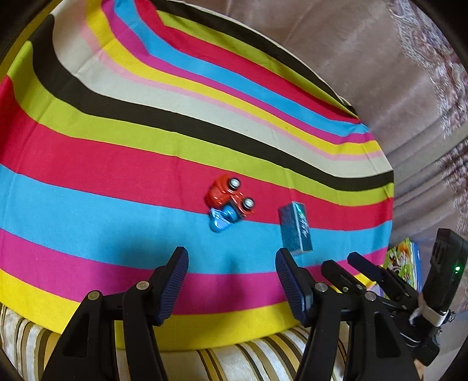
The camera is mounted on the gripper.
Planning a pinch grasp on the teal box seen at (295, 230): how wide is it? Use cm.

4.0 cm

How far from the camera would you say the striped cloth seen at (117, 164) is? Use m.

0.166 m

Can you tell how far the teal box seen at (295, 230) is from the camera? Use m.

0.219 m

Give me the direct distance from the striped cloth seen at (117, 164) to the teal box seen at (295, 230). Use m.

0.227 m

